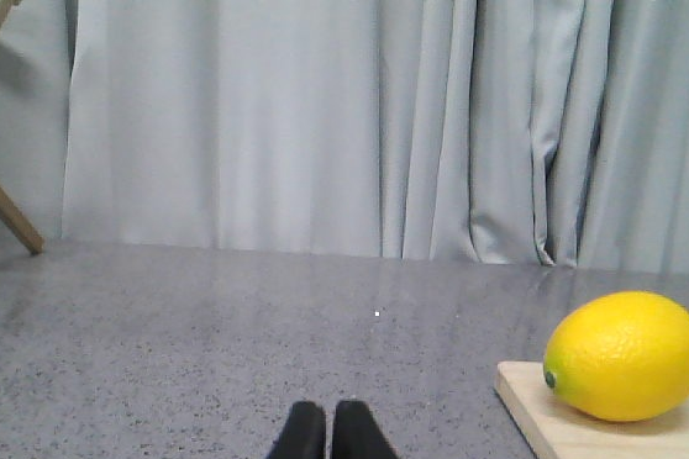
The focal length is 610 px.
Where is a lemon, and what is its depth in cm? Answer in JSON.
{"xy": [627, 357], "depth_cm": 29.8}
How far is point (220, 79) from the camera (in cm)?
67.2
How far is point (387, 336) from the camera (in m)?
0.475
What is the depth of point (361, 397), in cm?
37.1
